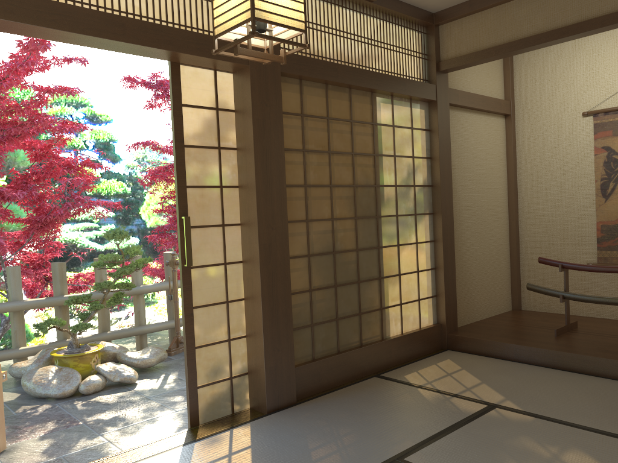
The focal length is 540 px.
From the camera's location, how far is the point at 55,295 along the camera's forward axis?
5245mm

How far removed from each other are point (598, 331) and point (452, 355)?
51.6 inches

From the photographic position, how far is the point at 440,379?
396 centimetres

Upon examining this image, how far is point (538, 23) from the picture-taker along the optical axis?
4.12 m

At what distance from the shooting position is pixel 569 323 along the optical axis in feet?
15.5

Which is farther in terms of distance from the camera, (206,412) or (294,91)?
(294,91)

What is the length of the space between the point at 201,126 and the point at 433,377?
8.08 ft

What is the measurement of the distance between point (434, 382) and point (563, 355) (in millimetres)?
1047

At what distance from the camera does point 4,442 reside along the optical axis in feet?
10.9

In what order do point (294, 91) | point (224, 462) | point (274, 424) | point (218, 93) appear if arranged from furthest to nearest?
point (294, 91), point (218, 93), point (274, 424), point (224, 462)

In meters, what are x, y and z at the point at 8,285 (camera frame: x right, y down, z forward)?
(-2.79, 0.50, 4.97)

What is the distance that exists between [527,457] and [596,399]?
1053 mm

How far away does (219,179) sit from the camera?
11.3ft

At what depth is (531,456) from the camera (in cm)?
269

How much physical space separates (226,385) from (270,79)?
79.2 inches

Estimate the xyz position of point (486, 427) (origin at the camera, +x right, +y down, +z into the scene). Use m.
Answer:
(1.01, 1.12, 3.07)

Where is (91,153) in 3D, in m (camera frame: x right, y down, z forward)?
(-3.64, -1.31, 8.94)

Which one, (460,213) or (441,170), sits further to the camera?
(460,213)

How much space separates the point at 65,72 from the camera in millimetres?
8709

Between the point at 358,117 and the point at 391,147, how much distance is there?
0.45m

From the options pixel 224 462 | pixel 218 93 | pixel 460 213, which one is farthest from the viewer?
pixel 460 213

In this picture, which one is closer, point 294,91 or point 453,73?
point 294,91

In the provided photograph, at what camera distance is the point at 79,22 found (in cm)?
268
